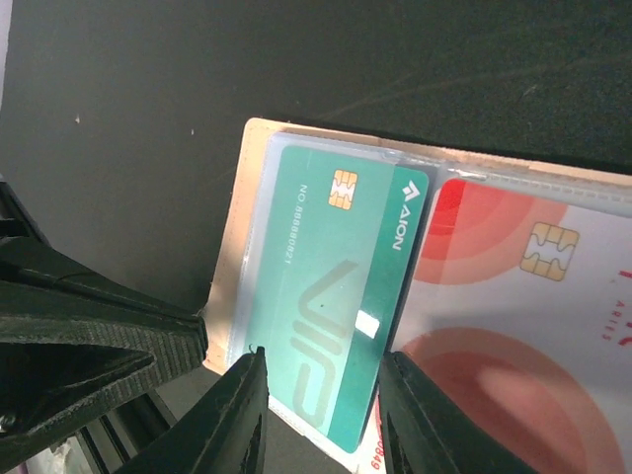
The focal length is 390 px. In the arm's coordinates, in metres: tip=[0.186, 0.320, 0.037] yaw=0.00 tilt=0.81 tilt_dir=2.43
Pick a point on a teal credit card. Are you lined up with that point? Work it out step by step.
Teal credit card: pixel (341, 229)
Spot straight below the gripper: (366, 356)
Offset right in the image ~ -0.007 m
Offset up in the image ~ 0.037 m
Image right, in the arm's axes = (cos(yaw), sin(yaw)) = (cos(0.00), sin(0.00)) = (1.000, 0.000)
Image up, in the arm's axes = (-sin(yaw), cos(yaw)) = (0.000, 1.000)
Move = offset right * image right + offset up * image up = -0.007 * (1.000, 0.000) + 0.037 * (0.000, 1.000) = (-0.007, 0.037) m
Goal = tip + move = (0.186, 0.320) + (-0.007, 0.037) = (0.179, 0.357) m
Length of the move = sqrt((-0.007)**2 + 0.037**2) = 0.038 m
Lined up (within 0.02 m)? 0.038 >= 0.02, so no
